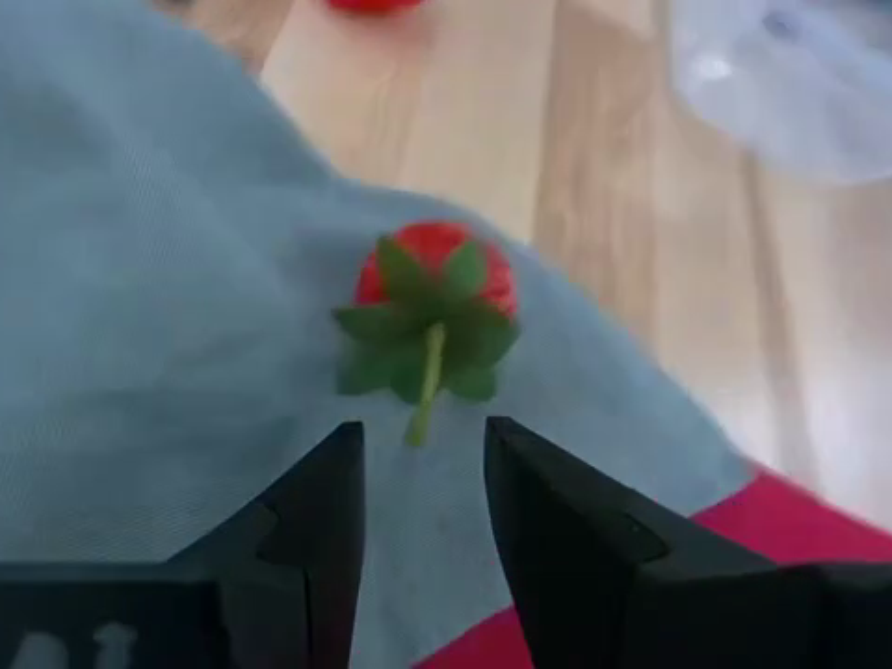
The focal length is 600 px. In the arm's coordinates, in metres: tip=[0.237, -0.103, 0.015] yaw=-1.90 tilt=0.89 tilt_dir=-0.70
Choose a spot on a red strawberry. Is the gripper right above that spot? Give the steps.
Red strawberry: pixel (437, 298)
Going straight down, the gripper lands at: (390, 463)
Gap right in the picture ≈ 0.001 m
Gap up in the picture ≈ 0.028 m
Picture right, in the arm's axes = (cos(yaw), sin(yaw)) = (cos(-1.90), sin(-1.90)) = (-0.323, -0.946)
Picture up, in the arm's axes = (-sin(yaw), cos(yaw)) = (0.946, -0.323)
Move = gap right × picture right + gap up × picture up = 0.001 × (-0.323, -0.946) + 0.028 × (0.946, -0.323) = (0.026, -0.010) m
New position = tip + move = (0.237, -0.103) + (0.026, -0.010) = (0.263, -0.113) m
Distance to move = √(0.026² + (-0.010)²) = 0.028 m
Lined up (within 0.02 m)? 0.028 ≥ 0.02, so no
